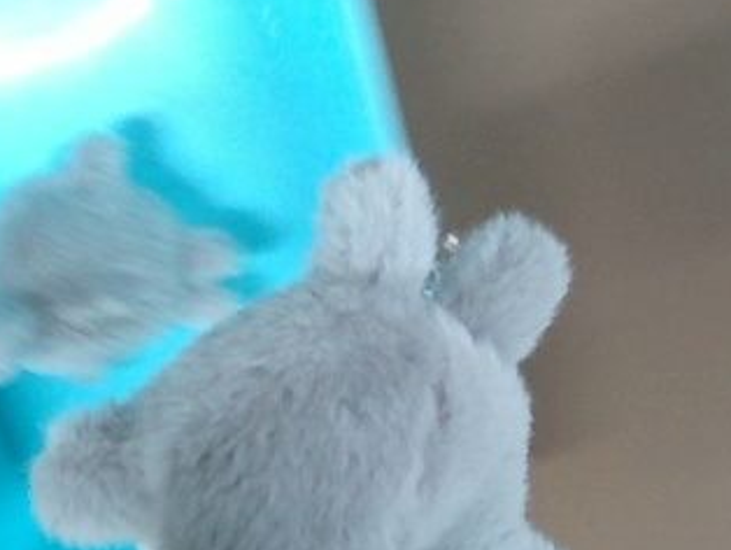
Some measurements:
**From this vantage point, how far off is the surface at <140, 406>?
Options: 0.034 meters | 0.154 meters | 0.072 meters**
0.154 meters

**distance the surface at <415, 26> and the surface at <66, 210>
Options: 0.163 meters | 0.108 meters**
0.163 meters

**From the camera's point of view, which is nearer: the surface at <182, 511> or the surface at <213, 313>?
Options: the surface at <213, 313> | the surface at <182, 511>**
the surface at <182, 511>

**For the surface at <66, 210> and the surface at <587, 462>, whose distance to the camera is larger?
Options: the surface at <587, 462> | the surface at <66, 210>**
the surface at <587, 462>

